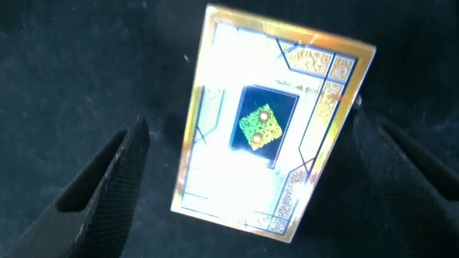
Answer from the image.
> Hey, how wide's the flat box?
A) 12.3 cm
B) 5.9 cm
B)
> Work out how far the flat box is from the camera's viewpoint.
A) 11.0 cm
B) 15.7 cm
A)
